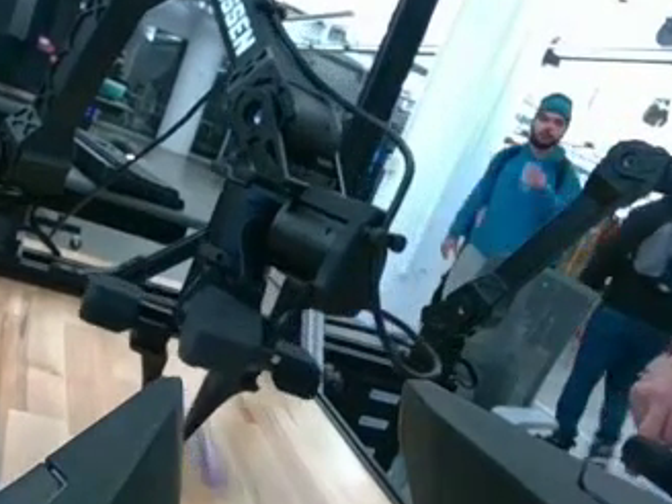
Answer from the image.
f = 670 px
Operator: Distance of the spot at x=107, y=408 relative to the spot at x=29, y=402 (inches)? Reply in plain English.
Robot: As the crow flies, the spot at x=29, y=402 to the spot at x=107, y=408 is 2.6 in.
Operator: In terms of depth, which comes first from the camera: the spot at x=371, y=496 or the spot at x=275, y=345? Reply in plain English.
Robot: Of the spot at x=371, y=496 and the spot at x=275, y=345, nearest the camera position is the spot at x=275, y=345.
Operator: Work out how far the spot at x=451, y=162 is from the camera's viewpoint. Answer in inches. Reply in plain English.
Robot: The distance between the lens and the spot at x=451, y=162 is 130.1 in.
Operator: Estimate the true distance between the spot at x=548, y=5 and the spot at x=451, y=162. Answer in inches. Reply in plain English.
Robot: The spot at x=548, y=5 and the spot at x=451, y=162 sit about 34.5 in from each other.
